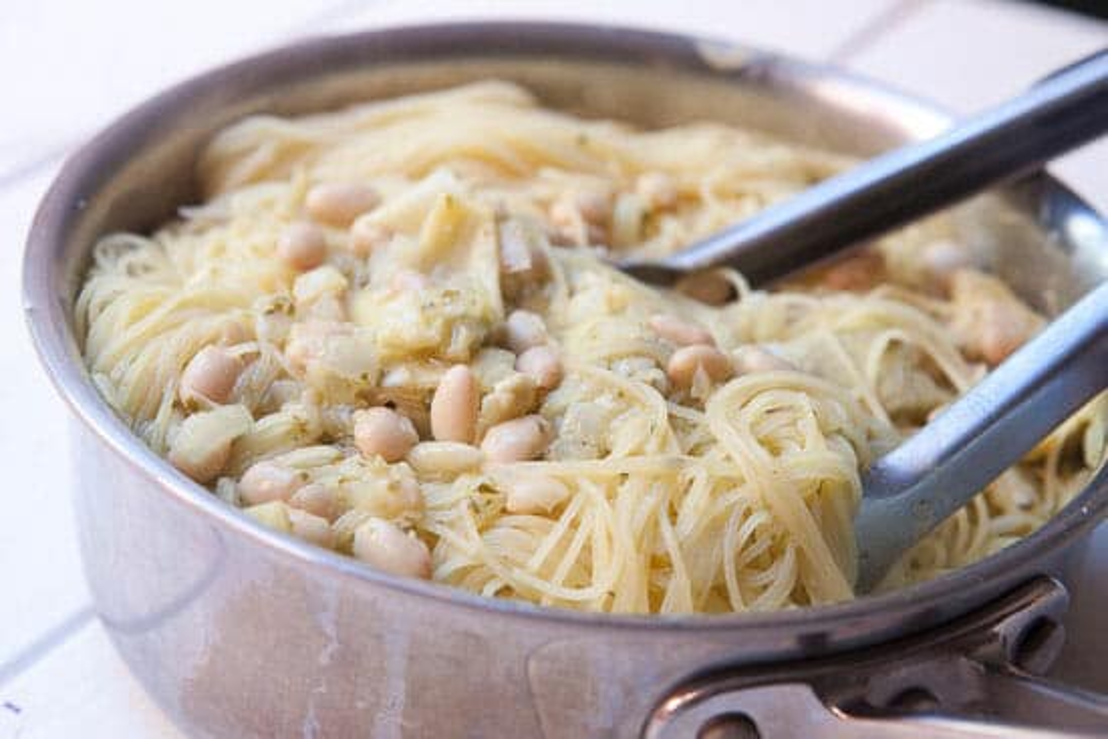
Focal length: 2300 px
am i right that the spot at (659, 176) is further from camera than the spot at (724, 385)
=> Yes.
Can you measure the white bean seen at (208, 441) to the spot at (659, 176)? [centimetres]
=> ~17.4 cm.
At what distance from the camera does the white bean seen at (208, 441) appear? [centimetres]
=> ~43.4 cm.
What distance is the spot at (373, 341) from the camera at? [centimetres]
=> ~46.1 cm.
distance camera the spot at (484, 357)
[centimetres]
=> ~46.4 cm.
